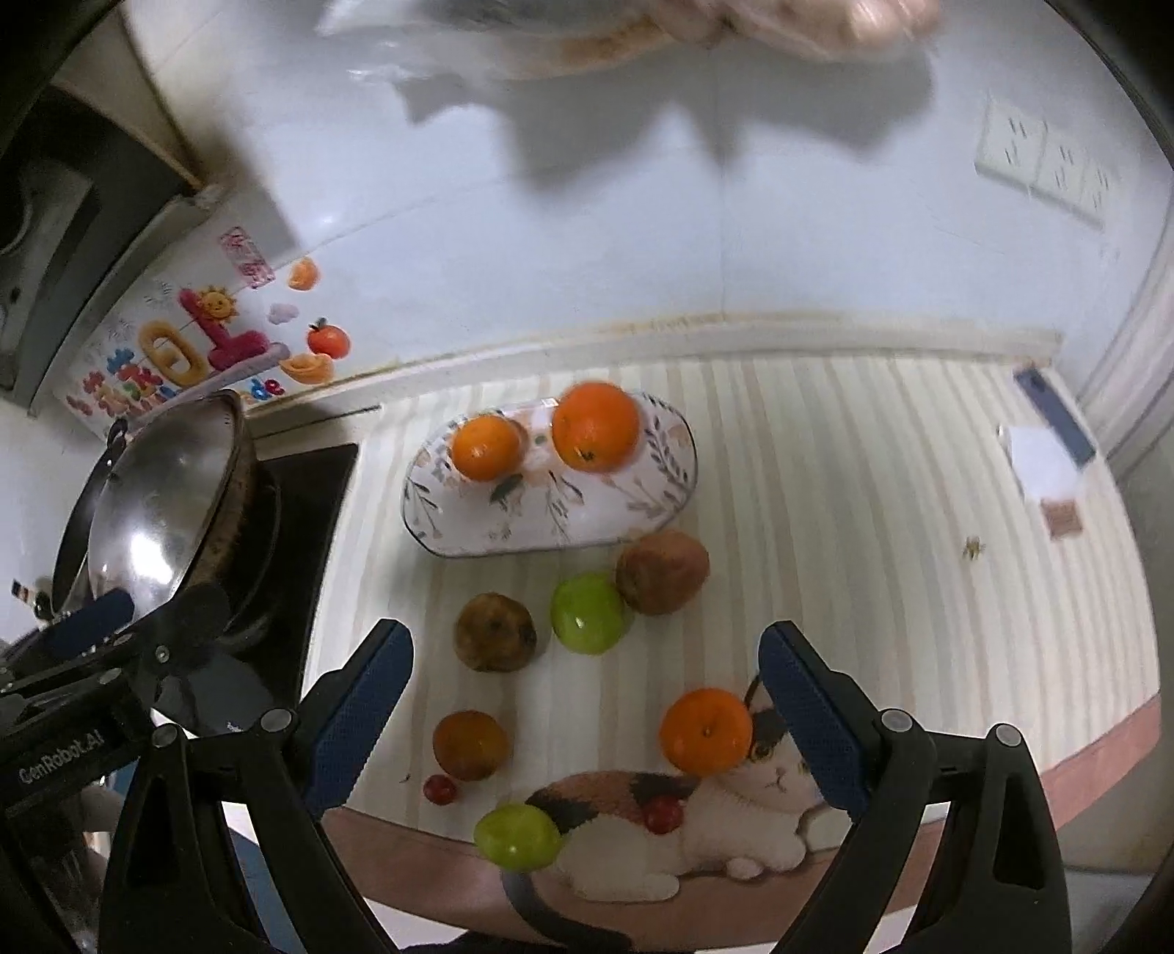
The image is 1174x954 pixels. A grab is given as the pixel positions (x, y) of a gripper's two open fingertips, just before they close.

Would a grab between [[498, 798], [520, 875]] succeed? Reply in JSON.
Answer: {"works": true}

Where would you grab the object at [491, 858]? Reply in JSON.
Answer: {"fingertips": [[492, 796], [555, 875]]}

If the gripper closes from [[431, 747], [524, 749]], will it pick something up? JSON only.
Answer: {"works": true}

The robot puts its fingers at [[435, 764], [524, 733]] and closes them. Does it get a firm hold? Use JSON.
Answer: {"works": true}

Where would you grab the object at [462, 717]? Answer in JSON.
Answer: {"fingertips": [[473, 699], [481, 793]]}

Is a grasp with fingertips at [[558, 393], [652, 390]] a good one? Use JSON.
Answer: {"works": false, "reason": "slips"}

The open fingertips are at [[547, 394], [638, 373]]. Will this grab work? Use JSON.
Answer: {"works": false, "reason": "misses"}

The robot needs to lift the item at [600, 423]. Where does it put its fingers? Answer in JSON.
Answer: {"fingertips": [[547, 445], [647, 418]]}

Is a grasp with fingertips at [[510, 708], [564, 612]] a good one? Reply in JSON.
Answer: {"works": false, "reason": "slips"}

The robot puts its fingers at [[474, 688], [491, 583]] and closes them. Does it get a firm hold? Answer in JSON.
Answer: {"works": true}

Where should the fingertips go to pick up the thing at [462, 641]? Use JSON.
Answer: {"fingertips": [[470, 682], [524, 591]]}

